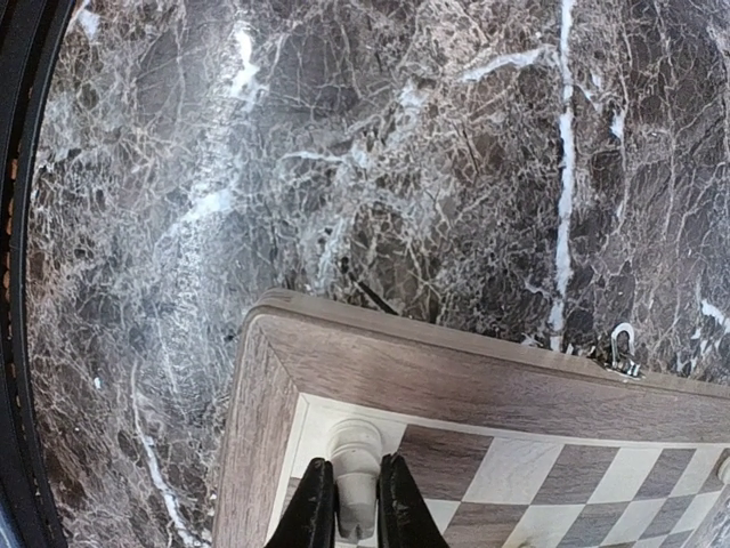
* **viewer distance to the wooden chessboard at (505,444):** 0.115 m
